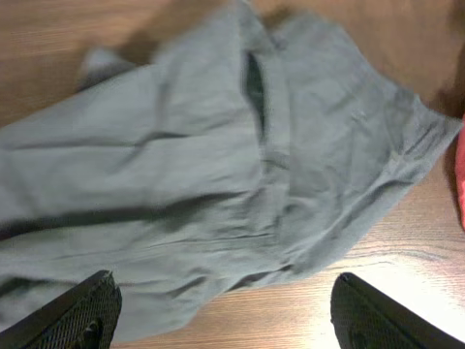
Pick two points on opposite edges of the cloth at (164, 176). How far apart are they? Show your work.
Physical size ≈ 27.8 cm
Endpoints: (113, 60), (217, 295)
Apparent size = sqrt((217 - 113)^2 + (295 - 60)^2) = 257 px
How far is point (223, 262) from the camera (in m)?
0.305
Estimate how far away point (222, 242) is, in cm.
30.1
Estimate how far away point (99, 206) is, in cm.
30.6
